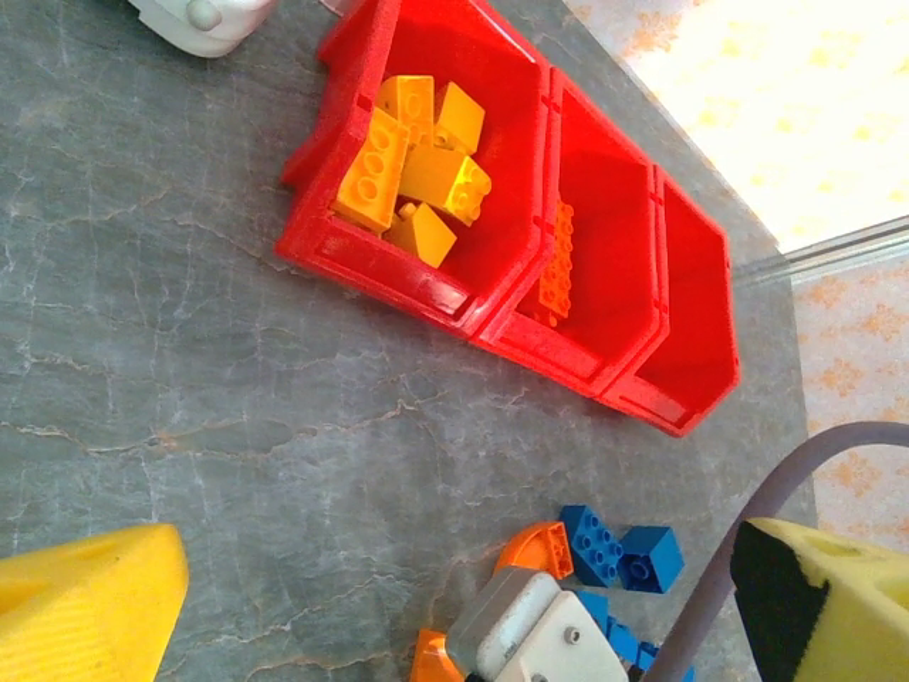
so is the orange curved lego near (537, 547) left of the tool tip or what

nope

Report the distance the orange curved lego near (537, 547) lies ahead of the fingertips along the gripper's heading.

Along the gripper's pointing direction, the orange curved lego near (537, 547) lies ahead of the fingertips by 187mm.

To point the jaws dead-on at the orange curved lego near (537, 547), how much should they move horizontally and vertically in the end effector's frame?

To center the orange curved lego near (537, 547) on the tool axis, the gripper moves 52mm right and 192mm down.

